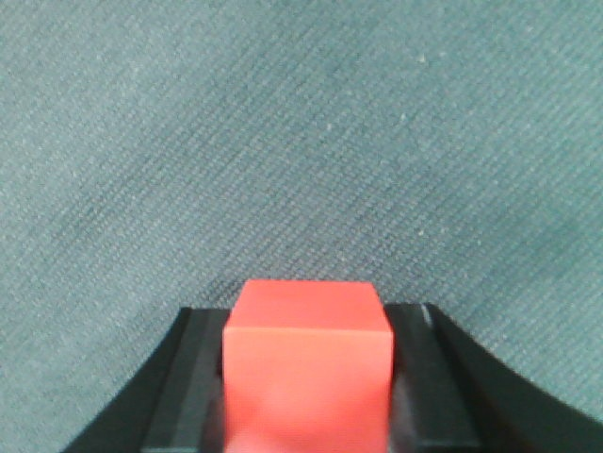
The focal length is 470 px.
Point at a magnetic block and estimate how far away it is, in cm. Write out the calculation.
Location: (308, 344)
Edge pixels: (223, 366), (391, 366)
Size in the image = 391 - 223 = 168 px
Real size ≈ 3.3 cm
Distance from the camera = focal length · real size / size in the image = 470 · 3.3 / 168 = 9.2 cm
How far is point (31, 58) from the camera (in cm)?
13.1
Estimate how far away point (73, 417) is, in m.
0.135
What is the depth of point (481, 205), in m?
0.127
